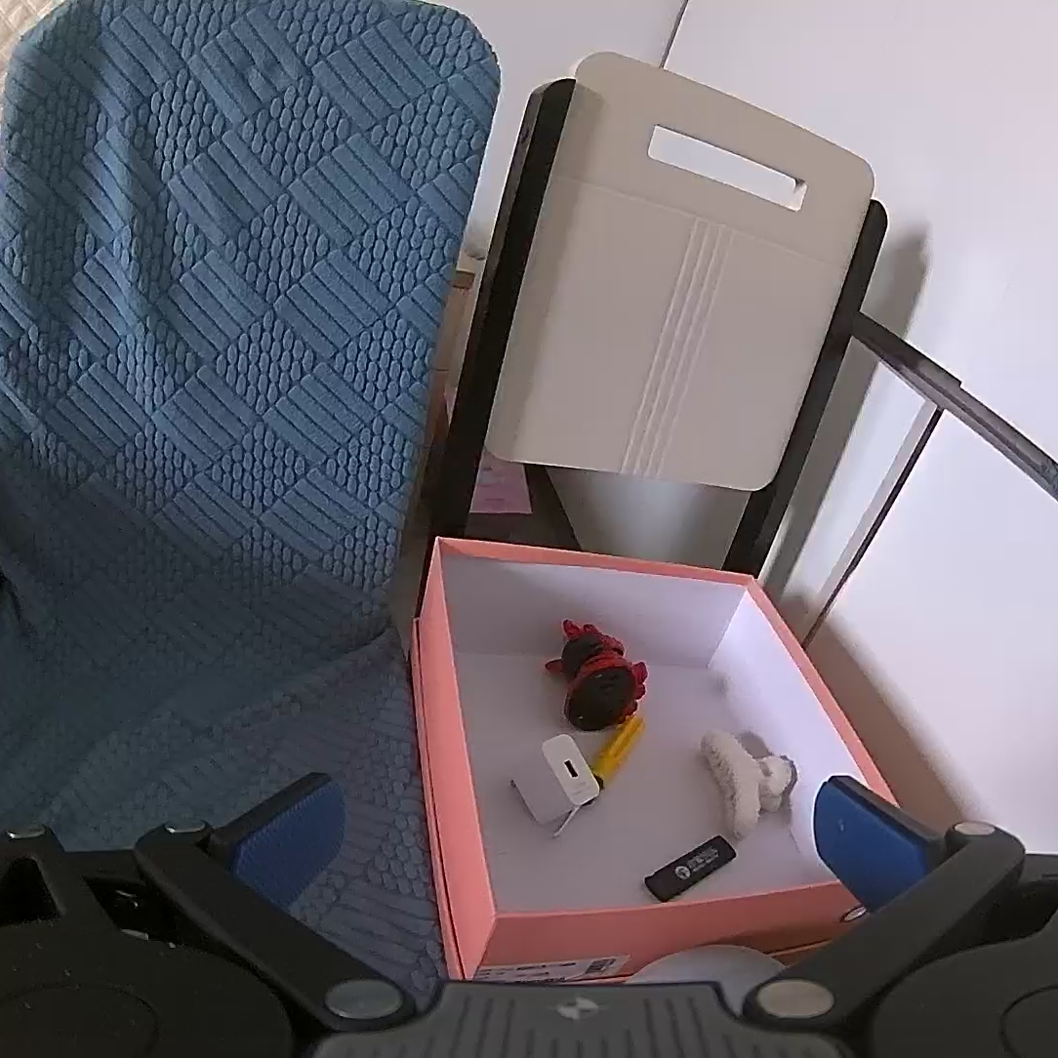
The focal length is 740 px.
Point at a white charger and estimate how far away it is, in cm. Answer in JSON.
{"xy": [558, 784], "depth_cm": 50.7}
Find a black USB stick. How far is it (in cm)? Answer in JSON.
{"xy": [690, 868], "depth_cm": 53.1}
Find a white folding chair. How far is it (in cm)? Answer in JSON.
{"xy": [679, 320], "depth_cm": 57.2}
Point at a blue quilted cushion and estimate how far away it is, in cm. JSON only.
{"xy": [212, 389], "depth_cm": 46.9}
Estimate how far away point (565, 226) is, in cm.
49.2
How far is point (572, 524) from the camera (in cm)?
154.9
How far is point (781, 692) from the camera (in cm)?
63.4
